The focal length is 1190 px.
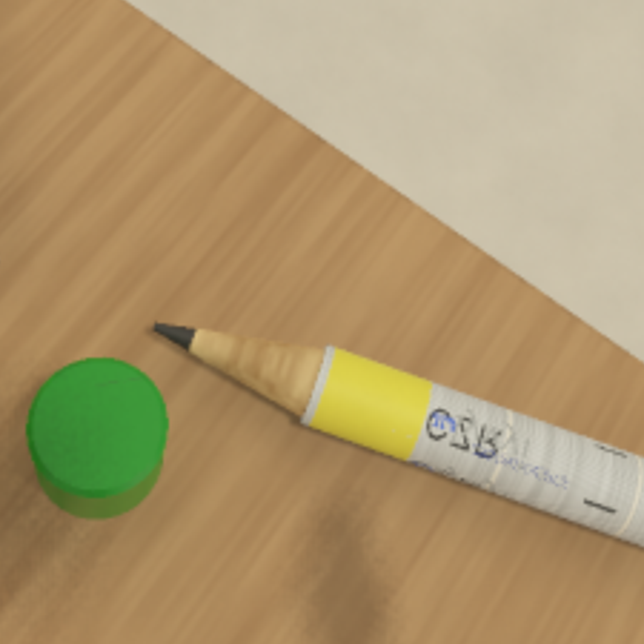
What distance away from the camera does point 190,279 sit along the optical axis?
0.237 metres

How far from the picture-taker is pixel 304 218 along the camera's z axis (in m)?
0.245

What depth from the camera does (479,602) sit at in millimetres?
227

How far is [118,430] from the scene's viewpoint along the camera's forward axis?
0.661 feet

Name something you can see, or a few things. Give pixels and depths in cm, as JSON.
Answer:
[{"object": "marker", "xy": [542, 465], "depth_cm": 22.1}, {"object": "cylinder", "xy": [98, 436], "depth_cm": 20.1}]

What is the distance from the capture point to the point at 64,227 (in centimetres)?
23.6

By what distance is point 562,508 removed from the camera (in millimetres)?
224
